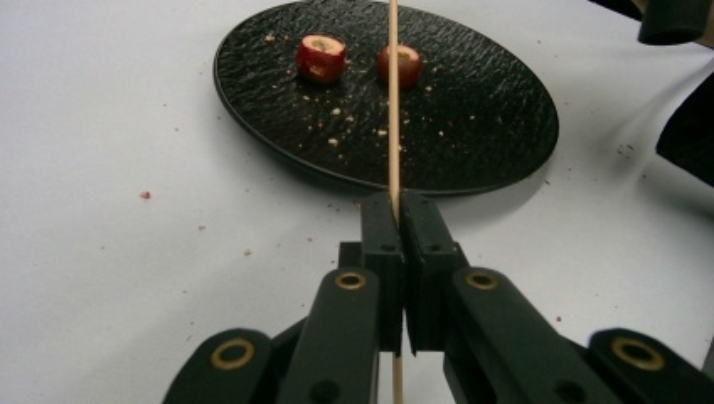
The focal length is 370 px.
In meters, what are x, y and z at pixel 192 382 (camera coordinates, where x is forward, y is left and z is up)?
(0.051, 0.023, -0.025)

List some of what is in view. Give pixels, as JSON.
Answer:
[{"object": "thin wooden skewer", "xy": [391, 101]}]

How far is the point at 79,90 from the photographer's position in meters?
0.206

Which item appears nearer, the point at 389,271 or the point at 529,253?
the point at 389,271

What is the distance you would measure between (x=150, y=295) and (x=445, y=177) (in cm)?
13.4

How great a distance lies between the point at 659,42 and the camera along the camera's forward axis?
17.8cm

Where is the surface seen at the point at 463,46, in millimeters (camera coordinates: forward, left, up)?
(276, -81, 118)

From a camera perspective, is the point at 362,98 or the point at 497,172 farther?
the point at 362,98

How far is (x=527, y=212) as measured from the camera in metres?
0.193

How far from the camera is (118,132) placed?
189 millimetres

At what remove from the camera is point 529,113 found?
8.88 inches

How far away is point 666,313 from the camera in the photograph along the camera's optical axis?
0.537 feet

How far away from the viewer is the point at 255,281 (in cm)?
14.6

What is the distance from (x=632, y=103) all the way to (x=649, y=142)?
5.2 centimetres

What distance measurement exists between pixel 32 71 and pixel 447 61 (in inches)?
10.32

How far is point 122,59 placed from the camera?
0.756 ft

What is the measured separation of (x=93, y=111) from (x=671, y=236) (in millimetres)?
321
